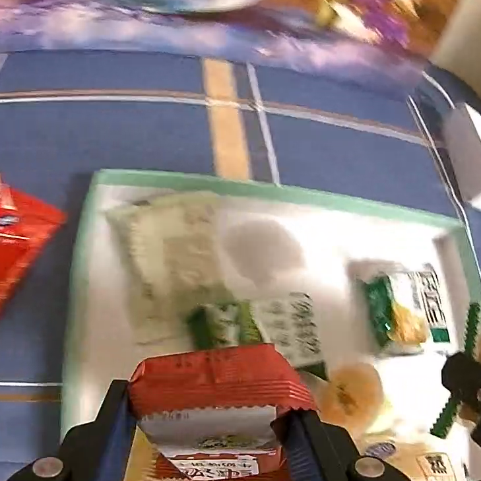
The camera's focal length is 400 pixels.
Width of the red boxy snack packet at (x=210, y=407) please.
4.6cm
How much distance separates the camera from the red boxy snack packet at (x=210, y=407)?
9.4cm
